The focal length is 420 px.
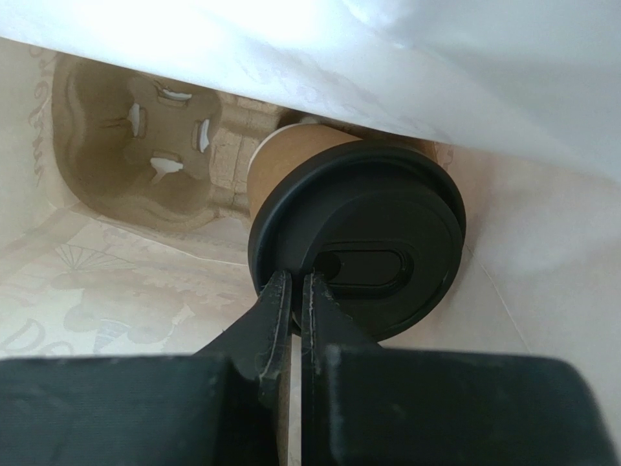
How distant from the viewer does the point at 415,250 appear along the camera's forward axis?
0.494 feet

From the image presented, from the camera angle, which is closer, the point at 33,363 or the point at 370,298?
the point at 33,363

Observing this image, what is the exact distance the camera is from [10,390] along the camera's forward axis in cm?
3.2

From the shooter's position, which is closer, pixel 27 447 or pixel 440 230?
pixel 27 447

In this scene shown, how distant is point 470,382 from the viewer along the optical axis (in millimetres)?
33

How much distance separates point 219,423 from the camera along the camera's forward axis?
36 millimetres

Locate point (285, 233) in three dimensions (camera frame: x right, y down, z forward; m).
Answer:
(-0.009, 0.000, 0.145)

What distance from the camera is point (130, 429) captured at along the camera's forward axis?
30 mm

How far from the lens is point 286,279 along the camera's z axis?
129 millimetres

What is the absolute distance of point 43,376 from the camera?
0.033 meters

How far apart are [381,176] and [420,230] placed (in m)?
0.024

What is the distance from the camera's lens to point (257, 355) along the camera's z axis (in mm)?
75

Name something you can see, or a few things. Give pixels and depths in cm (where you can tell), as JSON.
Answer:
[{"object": "black lid", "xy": [363, 248], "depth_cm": 14.7}, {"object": "pulp cup carrier", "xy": [145, 145]}, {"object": "brown cup", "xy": [295, 156]}]

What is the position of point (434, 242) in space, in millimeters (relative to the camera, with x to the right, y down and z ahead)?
(44, 3, 150)

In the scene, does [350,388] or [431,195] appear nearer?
[350,388]

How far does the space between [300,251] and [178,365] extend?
0.105 meters

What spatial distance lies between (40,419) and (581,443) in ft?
0.132
